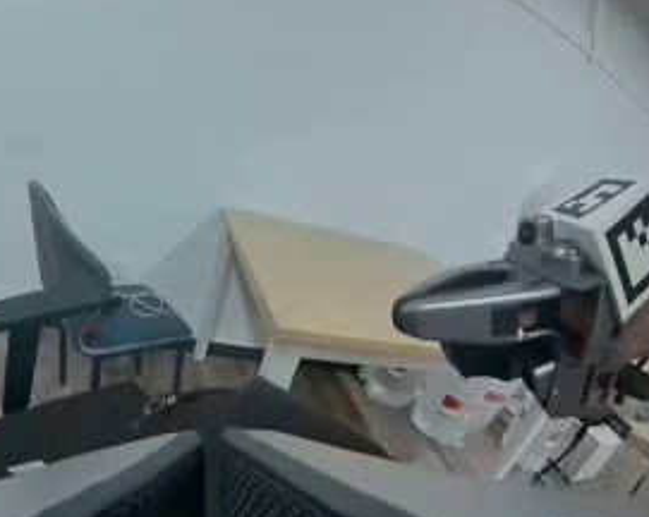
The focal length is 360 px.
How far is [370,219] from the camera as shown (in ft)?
5.682

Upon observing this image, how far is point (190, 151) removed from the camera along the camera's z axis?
4.388 feet

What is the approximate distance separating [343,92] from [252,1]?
525 millimetres

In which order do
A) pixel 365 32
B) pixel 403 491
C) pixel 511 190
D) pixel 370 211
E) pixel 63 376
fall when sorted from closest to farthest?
pixel 403 491 → pixel 63 376 → pixel 365 32 → pixel 370 211 → pixel 511 190

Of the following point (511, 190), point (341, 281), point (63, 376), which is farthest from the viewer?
point (511, 190)

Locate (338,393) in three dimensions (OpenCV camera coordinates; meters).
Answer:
(0.091, 0.667, 1.794)

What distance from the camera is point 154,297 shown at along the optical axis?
1.177 metres

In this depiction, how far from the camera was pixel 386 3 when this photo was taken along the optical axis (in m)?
1.423

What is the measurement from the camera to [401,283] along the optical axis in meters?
1.117

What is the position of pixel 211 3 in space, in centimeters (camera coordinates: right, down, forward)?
(-37.2, -99.9, 117.5)

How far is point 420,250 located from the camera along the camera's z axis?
1.892 m

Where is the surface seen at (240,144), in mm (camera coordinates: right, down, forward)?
(-323, -466, 1403)

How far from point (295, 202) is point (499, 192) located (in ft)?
3.718

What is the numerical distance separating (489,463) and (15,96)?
2644 mm

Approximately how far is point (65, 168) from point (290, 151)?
948 millimetres

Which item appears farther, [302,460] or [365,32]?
[365,32]

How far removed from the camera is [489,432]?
1.880 m

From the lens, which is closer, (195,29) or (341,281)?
(341,281)

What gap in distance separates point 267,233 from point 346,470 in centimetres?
116.5

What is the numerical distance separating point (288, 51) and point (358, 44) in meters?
0.308

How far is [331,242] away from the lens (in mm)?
1385

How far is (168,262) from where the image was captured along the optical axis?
145.9 centimetres

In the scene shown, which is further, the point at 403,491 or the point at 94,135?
the point at 94,135
